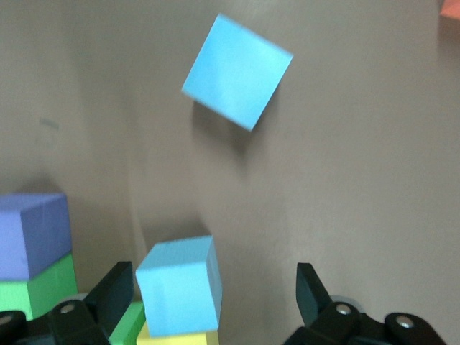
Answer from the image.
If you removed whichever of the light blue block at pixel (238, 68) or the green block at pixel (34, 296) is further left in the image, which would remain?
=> the light blue block
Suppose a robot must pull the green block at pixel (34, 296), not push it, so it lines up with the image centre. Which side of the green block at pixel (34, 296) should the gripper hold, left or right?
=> right
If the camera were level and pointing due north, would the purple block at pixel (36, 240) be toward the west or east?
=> west
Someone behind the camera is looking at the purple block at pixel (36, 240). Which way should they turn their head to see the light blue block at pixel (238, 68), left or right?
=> right
